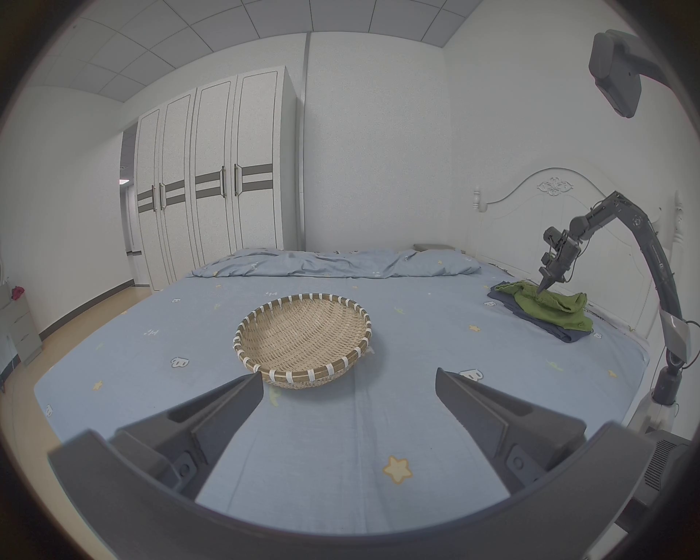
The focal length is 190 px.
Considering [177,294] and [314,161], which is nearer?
[177,294]

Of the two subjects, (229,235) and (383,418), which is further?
(229,235)

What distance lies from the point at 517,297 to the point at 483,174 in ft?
3.809

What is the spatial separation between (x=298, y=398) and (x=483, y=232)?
1599 mm

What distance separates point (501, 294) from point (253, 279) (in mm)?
1104

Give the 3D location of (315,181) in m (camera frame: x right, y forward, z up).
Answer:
(-0.333, 1.675, 0.953)

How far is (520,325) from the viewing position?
0.457 m

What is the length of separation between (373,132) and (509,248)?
5.146ft

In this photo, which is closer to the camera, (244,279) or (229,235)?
(244,279)

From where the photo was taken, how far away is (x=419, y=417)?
0.800 ft

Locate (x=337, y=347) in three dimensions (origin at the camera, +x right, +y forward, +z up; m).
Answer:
(-0.028, 0.398, -0.147)

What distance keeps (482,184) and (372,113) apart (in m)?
1.231

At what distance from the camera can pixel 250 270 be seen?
2.890 ft

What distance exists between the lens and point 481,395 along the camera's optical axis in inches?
2.30

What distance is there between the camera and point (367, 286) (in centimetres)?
77.0

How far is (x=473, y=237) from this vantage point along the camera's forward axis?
1.398 metres

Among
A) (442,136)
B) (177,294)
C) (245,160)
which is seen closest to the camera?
(177,294)

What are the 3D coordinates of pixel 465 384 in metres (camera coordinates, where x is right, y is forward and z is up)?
(0.052, 0.070, -0.046)

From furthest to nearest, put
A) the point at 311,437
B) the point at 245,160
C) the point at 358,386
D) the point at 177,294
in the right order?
the point at 245,160 → the point at 177,294 → the point at 358,386 → the point at 311,437

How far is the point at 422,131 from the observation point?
1.549m

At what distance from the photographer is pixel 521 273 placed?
3.019 ft

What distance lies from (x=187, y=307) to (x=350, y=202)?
1.604 meters

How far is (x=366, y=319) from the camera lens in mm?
373
